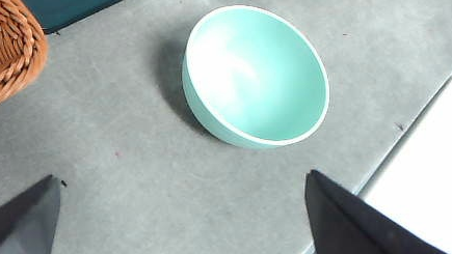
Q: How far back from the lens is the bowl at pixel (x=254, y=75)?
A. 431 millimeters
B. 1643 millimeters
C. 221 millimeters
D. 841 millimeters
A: A
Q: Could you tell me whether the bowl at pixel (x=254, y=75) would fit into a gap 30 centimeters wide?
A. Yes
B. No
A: A
